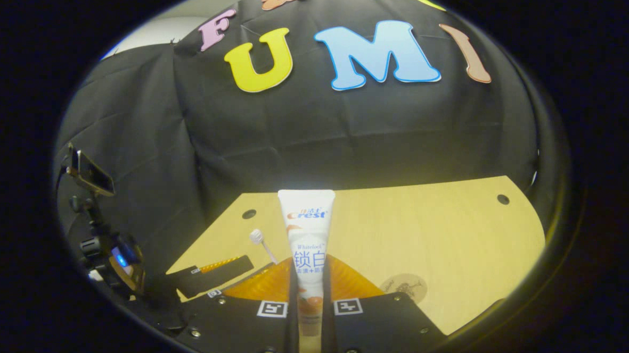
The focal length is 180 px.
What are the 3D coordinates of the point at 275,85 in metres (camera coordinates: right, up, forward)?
(-0.138, 0.381, 0.531)

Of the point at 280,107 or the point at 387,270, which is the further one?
the point at 280,107

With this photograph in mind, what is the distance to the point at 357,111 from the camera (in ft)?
1.583

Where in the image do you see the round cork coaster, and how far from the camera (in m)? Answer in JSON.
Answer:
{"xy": [404, 286], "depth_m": 0.203}

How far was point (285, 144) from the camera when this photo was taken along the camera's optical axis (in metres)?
0.622

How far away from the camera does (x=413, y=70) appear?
1.102ft

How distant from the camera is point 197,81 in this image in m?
0.576

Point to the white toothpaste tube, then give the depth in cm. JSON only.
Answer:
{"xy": [307, 235], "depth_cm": 11.4}

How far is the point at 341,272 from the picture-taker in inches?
4.20

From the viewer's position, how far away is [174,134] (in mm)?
655

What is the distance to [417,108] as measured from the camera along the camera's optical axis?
15.55 inches

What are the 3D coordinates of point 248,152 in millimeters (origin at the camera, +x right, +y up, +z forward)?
(-279, 119, 682)

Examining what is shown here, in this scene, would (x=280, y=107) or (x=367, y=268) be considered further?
(x=280, y=107)

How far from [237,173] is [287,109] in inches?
16.14

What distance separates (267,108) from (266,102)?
2.5cm

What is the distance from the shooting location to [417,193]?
439 mm

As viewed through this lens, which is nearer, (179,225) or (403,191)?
(403,191)

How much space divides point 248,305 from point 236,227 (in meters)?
0.450

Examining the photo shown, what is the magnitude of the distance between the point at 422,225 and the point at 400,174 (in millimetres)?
237
